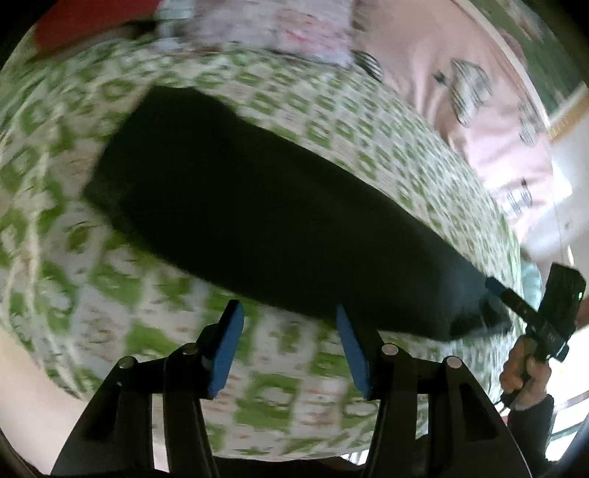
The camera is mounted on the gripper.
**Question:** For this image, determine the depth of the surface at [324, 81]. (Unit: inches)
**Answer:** Looks like 13.0 in.

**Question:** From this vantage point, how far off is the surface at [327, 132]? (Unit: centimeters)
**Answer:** Depth: 27.5 cm.

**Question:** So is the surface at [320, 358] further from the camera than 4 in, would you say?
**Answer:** Yes.

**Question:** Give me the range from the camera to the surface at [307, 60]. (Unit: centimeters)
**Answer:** Depth: 32.9 cm.

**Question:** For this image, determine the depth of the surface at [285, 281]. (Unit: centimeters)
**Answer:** 16.3 cm, roughly.

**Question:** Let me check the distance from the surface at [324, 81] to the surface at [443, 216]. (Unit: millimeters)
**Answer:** approx 342 mm

